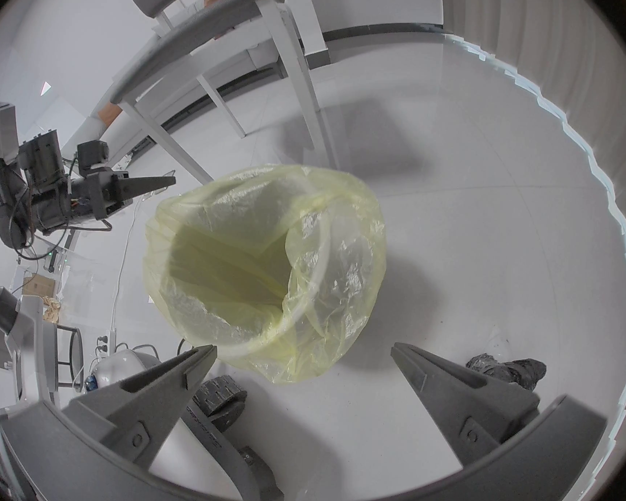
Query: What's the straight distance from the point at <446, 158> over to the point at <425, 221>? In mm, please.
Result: 223 mm.
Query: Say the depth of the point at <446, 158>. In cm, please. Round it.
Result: 42 cm.
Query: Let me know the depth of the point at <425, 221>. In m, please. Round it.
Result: 0.38 m.
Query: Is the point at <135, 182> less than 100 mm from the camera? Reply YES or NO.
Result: NO.
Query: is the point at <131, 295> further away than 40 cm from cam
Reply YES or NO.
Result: YES.
